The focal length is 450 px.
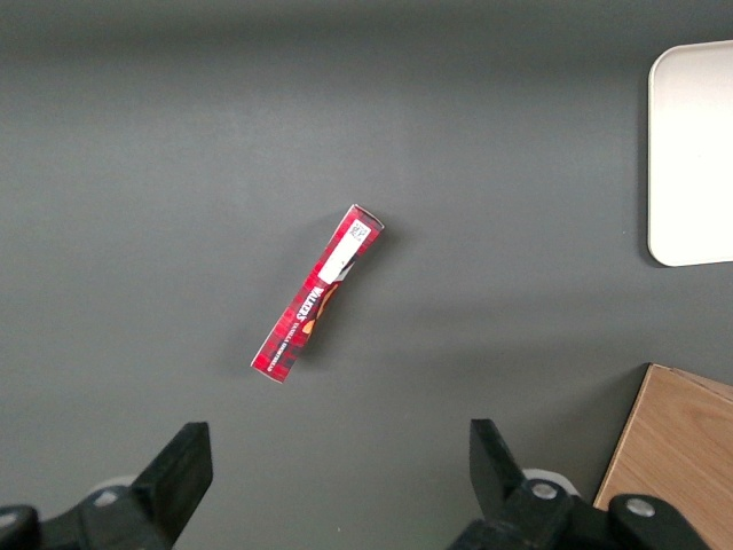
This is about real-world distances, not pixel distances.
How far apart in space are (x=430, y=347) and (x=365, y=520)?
0.264 metres

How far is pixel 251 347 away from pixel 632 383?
0.508m

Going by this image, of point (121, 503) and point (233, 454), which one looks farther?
point (233, 454)

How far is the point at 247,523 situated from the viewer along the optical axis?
2.018ft

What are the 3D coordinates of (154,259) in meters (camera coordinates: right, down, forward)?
(-0.270, -0.027, 0.554)

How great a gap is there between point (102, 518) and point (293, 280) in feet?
1.556

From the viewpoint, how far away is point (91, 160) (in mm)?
535

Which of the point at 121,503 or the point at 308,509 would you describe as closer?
the point at 121,503

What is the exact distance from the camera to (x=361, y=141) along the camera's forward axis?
1.757 ft

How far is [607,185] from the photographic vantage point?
549 mm

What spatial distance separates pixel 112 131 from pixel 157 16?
14.3 centimetres

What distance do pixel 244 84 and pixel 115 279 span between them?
0.290 metres

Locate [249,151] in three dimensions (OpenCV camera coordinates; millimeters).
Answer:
(-146, -156, 536)

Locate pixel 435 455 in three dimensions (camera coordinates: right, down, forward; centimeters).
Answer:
(9.0, 23.7, 60.3)

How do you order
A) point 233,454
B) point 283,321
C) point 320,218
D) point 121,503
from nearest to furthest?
point 121,503 < point 283,321 < point 320,218 < point 233,454

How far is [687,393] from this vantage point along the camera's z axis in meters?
0.509

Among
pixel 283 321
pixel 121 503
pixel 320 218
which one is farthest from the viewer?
pixel 320 218

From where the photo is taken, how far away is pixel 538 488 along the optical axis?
0.324 ft

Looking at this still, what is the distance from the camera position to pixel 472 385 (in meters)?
0.588

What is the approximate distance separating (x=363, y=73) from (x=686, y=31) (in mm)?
385

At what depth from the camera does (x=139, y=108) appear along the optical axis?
0.527 meters

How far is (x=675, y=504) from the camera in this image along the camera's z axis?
52.3 cm

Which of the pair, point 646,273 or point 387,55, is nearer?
point 387,55
